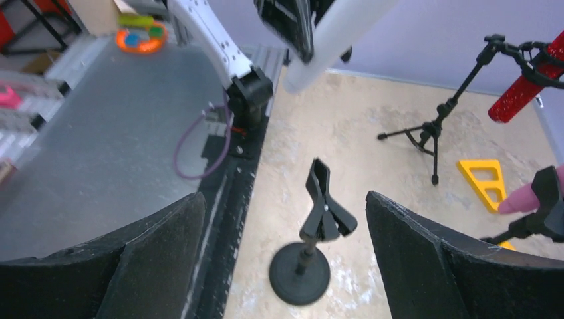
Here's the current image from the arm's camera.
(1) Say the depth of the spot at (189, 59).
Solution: 79.9 cm.
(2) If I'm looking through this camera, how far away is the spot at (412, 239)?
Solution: 9.8 cm.
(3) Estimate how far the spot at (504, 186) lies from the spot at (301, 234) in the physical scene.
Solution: 58.6 cm.
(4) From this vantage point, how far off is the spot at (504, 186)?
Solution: 62.3 cm.
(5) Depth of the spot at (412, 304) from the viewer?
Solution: 9.9 cm.
